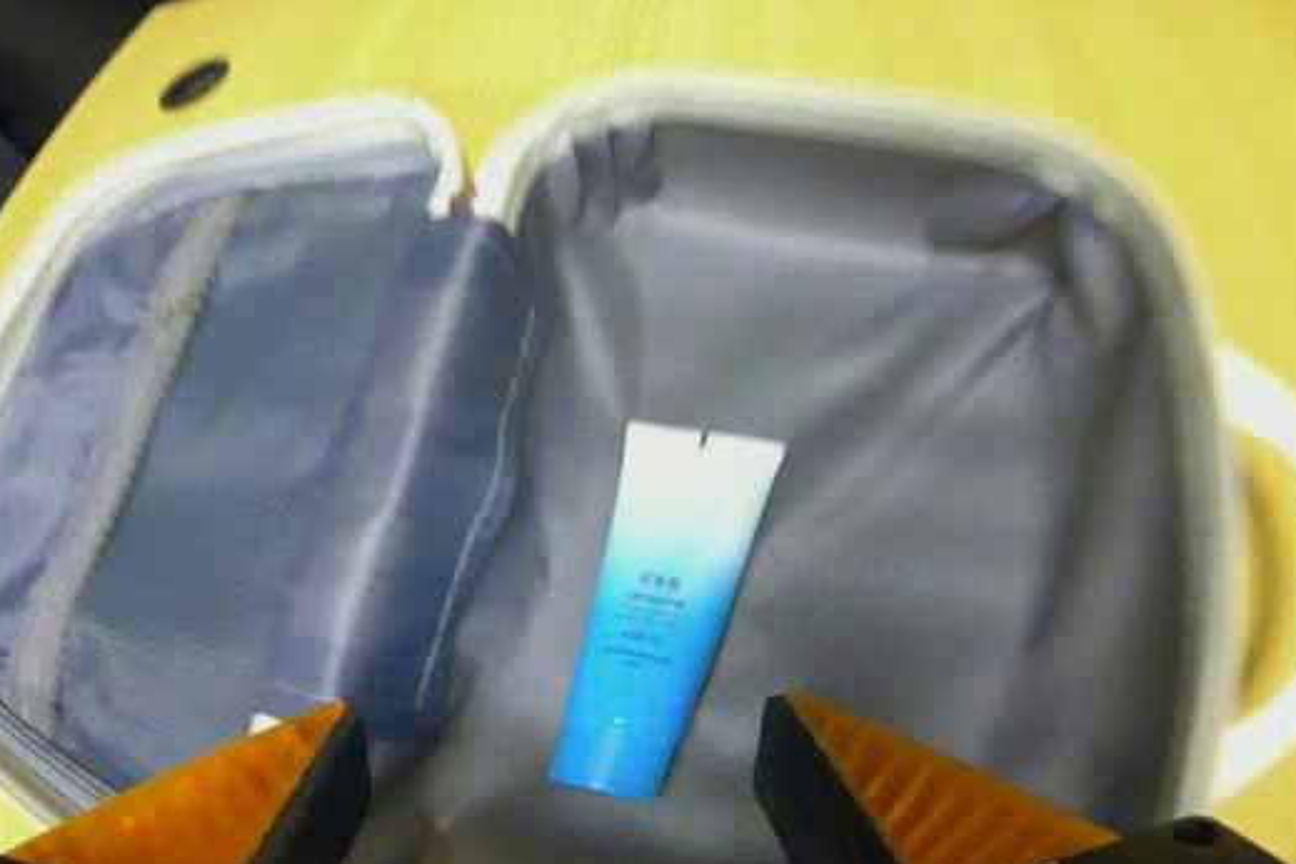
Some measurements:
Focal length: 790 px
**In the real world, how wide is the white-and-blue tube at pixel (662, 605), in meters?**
Close to 0.038 m.

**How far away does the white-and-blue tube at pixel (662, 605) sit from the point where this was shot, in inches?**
Depth: 8.3 in.

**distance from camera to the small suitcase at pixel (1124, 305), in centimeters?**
19.4 cm or so.

